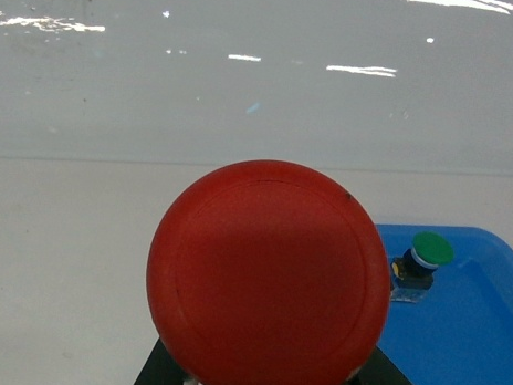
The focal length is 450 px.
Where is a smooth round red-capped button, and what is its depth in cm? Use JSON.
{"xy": [268, 276], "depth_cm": 6.6}
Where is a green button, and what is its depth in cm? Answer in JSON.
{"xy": [430, 246], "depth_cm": 42.7}
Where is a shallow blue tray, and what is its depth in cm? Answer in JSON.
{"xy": [477, 345], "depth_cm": 44.8}
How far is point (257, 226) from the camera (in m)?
0.069
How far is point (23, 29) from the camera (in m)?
0.495
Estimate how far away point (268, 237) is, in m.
0.068
